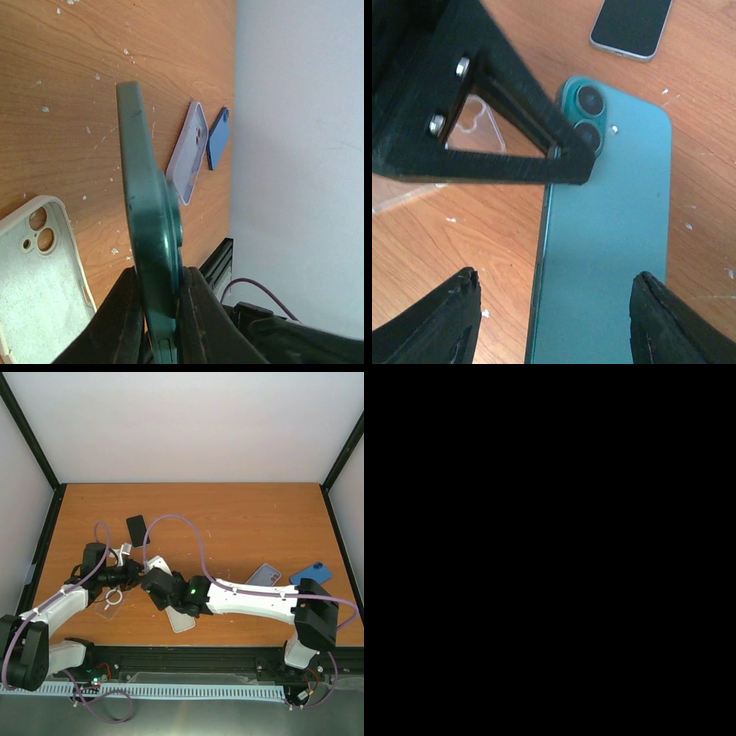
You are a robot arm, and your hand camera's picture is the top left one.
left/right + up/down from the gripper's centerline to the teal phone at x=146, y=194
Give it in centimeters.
0.3 left and 3.9 up

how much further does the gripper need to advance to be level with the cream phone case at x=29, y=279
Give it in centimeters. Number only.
8.6

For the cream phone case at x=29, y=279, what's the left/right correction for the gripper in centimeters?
8.6 left

